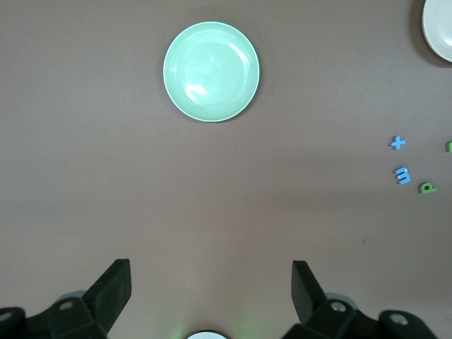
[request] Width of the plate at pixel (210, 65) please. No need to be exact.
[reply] About 20 centimeters.
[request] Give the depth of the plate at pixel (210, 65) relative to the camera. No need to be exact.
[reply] About 58 centimeters.
